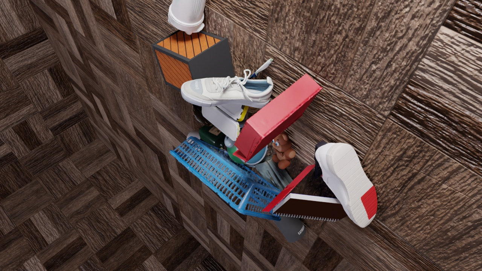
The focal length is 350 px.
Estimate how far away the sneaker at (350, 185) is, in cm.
88.1
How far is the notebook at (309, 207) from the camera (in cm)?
98.1
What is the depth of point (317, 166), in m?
0.931
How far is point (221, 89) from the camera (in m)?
0.852
